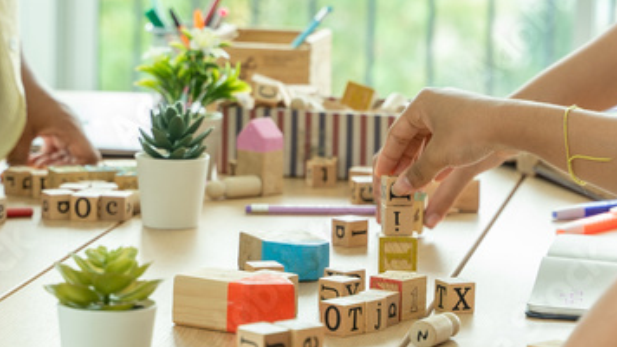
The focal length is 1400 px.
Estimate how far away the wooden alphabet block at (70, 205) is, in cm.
163.7
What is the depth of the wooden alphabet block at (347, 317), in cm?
118.8
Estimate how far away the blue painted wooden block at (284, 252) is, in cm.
137.1
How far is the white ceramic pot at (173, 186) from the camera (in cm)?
159.5
